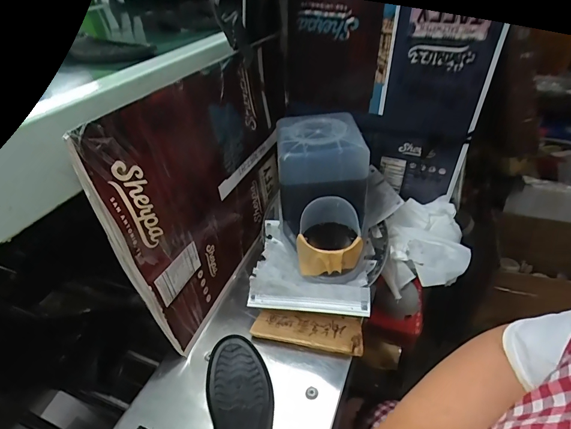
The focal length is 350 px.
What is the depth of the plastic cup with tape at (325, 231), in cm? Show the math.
Edges: (329, 196), (329, 275)
Real size ~ 11.1 cm
Apparent size = 275 - 196 = 79 px
Depth = focal length * real size / apparent size = 350 * 11.1 / 79 = 49.2 cm
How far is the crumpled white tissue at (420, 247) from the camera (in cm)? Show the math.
Edges: (439, 196), (439, 286)
Real size ~ 15.3 cm
Apparent size = 286 - 196 = 90 px
Depth = focal length * real size / apparent size = 350 * 15.3 / 90 = 59.5 cm
